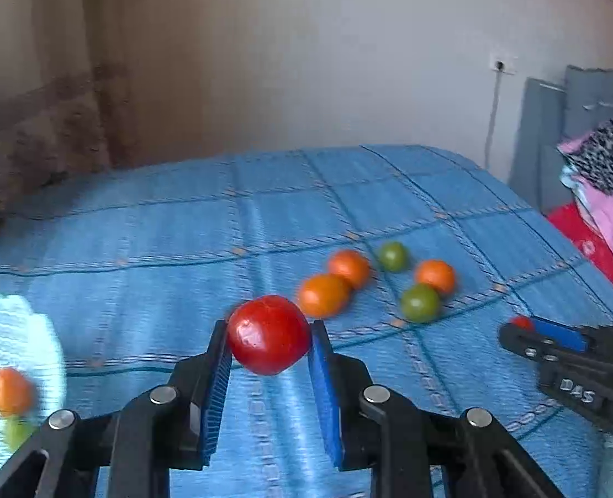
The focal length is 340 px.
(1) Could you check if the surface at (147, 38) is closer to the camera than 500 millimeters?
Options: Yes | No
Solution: No
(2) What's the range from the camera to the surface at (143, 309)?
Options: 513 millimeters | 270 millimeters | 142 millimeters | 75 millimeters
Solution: 270 millimeters
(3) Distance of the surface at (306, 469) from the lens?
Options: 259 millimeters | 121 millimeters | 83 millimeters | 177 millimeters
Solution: 177 millimeters
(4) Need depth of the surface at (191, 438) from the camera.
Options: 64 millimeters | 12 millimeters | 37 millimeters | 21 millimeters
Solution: 64 millimeters
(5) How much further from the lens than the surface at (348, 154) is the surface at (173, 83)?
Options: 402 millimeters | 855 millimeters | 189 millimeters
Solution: 402 millimeters
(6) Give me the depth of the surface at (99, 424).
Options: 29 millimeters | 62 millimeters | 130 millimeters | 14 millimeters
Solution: 62 millimeters
